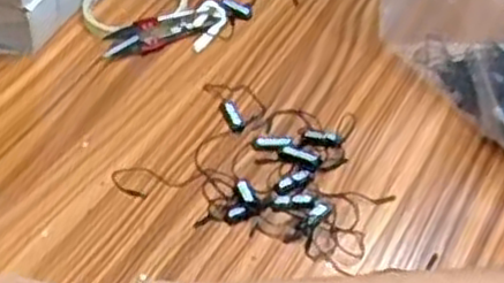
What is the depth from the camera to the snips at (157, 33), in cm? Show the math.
Edges: (103, 53), (226, 19)
Actual size across the line of sight ≈ 10.1 cm
Apparent size = √((226 - 103)² + (53 - 19)²) = 128 px
Focal length ≈ 830 px
Depth = focal length × actual size / apparent size = 830 × 10.1 / 128 = 65.5 cm
